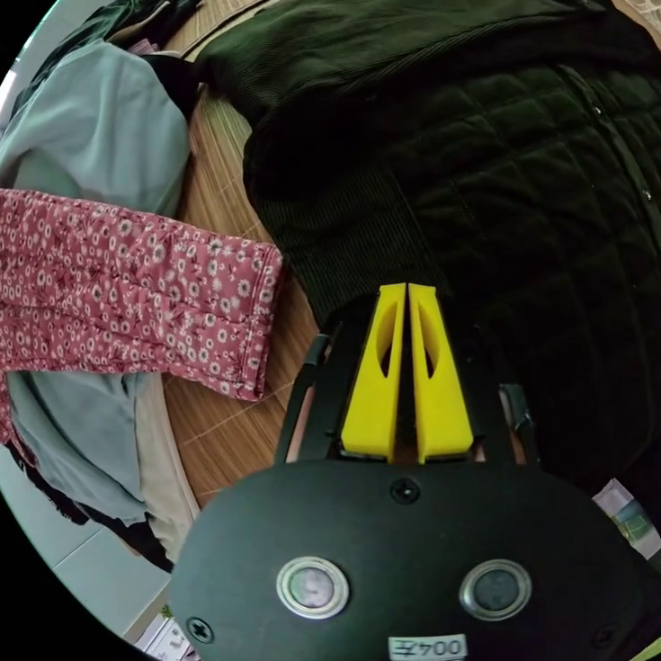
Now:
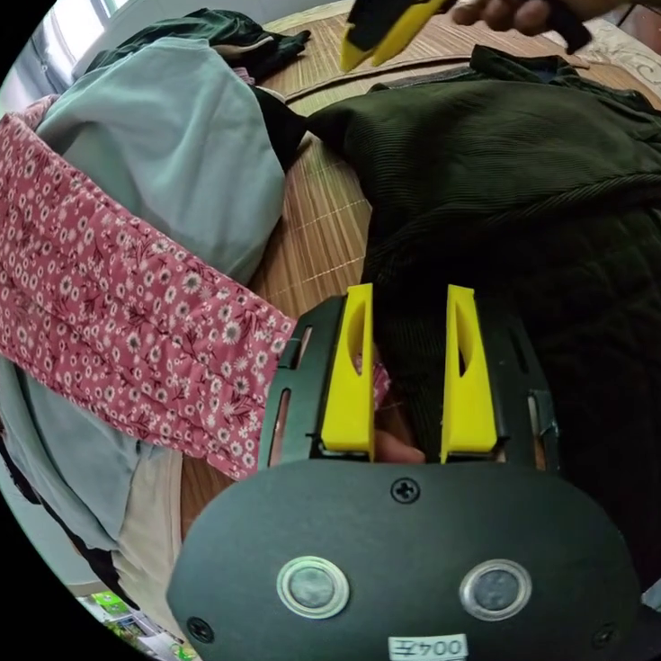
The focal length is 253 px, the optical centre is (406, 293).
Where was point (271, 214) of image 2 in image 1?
[179, 154]
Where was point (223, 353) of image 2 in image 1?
[156, 272]
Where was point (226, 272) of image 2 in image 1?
[151, 210]
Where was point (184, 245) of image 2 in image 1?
[116, 203]
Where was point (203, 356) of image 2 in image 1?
[144, 281]
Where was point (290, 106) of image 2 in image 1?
[187, 57]
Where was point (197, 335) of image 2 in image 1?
[137, 266]
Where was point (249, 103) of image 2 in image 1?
[145, 72]
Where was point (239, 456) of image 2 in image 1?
[186, 354]
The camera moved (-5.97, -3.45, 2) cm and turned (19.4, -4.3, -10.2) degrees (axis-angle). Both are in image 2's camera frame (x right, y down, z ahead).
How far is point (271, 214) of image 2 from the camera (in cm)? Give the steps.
Same point in image 1: (179, 154)
Lens distortion: too large to triangulate
Depth by eye ≈ 18.1 cm
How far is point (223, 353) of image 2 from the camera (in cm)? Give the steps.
Same point in image 1: (156, 272)
Lens distortion: too large to triangulate
Depth by eye ≈ 12.1 cm
